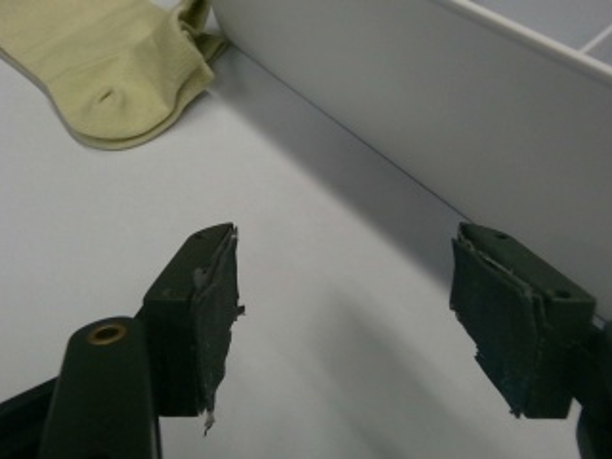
Operator: Which is the closer of the two, the spot at pixel (595, 108) or the spot at pixel (90, 64)?
Robot: Of the spot at pixel (595, 108) and the spot at pixel (90, 64), the one in front from the camera's view is the spot at pixel (595, 108).
Operator: the depth at the spot at pixel (360, 433) in cm? No need to be exact.
Robot: Along the camera's viewing axis, the spot at pixel (360, 433) is 12 centimeters out.
Operator: How much distance separates the camera from the spot at pixel (402, 393) in cm? No need to be exact.
Robot: The spot at pixel (402, 393) is at a depth of 13 centimeters.
Operator: Find the distance between the spot at pixel (301, 350) and the camera. Give it in cm. No need to be exact.
Robot: The distance from the camera to the spot at pixel (301, 350) is 14 centimeters.
Operator: nearer the camera? the spot at pixel (368, 415) or the spot at pixel (211, 50)
Robot: Between the spot at pixel (368, 415) and the spot at pixel (211, 50), the one more in the foreground is the spot at pixel (368, 415).
Operator: how far away is the spot at pixel (90, 64) from the spot at pixel (368, 415)
Give it in cm. No need to be exact.
Robot: The Euclidean distance from the spot at pixel (368, 415) to the spot at pixel (90, 64) measures 20 centimeters.
